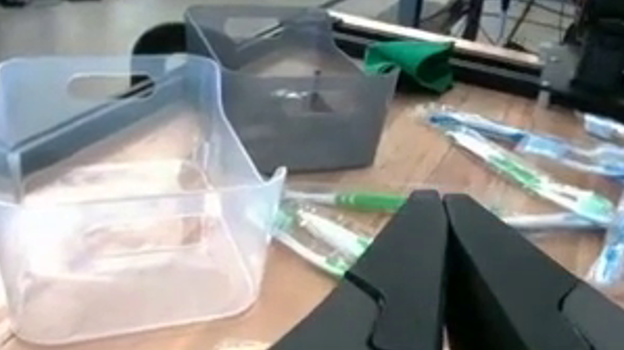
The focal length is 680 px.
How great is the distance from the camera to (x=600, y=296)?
70 millimetres

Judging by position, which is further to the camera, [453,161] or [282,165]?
[453,161]

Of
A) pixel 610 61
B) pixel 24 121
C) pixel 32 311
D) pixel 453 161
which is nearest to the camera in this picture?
pixel 32 311

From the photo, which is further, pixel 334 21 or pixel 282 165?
pixel 334 21

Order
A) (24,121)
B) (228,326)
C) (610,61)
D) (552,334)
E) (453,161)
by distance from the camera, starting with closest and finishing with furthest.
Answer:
(552,334) < (228,326) < (24,121) < (453,161) < (610,61)

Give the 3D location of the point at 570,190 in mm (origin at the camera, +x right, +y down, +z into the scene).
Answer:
(201, 12, 511)

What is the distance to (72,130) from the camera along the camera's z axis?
486mm

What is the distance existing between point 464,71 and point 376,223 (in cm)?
35.4

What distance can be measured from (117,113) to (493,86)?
42.7 centimetres

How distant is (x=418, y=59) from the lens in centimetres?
69.8

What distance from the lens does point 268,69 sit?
2.231 ft

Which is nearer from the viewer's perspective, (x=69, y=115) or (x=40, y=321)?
(x=40, y=321)

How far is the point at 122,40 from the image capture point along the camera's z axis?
3.487 m

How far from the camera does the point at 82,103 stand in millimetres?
483

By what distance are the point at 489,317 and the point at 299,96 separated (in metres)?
0.424

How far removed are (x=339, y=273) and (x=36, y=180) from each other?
221 mm

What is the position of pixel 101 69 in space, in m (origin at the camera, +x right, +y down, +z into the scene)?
(-0.143, -0.073, 0.473)

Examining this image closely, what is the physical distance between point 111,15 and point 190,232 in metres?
3.795

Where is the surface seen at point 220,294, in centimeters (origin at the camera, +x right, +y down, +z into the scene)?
(-4.6, 6.1, 36.1)

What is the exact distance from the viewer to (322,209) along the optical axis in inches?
18.68

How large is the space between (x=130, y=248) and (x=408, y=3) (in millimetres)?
1619

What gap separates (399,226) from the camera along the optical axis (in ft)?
0.301

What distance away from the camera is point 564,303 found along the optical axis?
6.8cm
